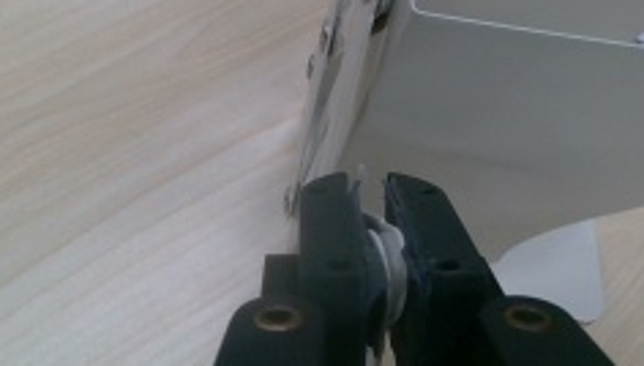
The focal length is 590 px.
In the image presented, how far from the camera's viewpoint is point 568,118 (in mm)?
127

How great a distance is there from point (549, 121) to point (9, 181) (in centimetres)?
20.6

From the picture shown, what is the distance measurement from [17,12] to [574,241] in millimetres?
272

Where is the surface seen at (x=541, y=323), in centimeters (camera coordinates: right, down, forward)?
(2.7, 1.8, 7.4)

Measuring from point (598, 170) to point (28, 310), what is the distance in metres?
0.199

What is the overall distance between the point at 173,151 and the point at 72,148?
42 millimetres

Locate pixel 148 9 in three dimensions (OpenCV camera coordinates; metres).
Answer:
(-0.082, -0.082, 0.278)

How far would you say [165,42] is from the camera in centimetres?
27.3

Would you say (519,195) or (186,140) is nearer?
(519,195)

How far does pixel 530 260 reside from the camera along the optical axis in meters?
0.260

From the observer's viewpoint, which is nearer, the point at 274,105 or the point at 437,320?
the point at 437,320

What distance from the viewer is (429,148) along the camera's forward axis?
0.144m

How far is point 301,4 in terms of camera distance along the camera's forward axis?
0.294 metres

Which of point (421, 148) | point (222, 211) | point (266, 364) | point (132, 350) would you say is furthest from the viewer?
point (222, 211)

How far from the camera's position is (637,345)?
0.255 meters

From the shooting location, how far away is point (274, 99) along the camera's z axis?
0.888 ft

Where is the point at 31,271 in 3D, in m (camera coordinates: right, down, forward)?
(-0.111, 0.034, 0.224)

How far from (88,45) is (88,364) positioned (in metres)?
0.140

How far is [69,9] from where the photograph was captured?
0.888 ft

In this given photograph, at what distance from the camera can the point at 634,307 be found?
0.262 meters

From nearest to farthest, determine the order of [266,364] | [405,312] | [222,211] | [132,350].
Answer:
[266,364] < [405,312] < [132,350] < [222,211]

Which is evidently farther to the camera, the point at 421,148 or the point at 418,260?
the point at 421,148

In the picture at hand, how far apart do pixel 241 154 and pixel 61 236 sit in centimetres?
8.0
